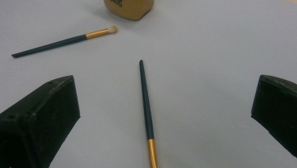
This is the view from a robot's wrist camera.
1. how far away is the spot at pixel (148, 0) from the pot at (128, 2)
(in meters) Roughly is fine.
I'd say 0.04 meters.
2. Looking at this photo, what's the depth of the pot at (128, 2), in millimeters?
Around 265 millimeters.
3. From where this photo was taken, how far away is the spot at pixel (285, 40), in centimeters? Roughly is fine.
The spot at pixel (285, 40) sits about 25 centimeters away.
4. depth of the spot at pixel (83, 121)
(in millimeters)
198 millimeters.
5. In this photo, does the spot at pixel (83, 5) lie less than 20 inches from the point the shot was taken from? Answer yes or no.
yes
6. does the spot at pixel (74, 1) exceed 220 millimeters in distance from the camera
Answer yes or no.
yes
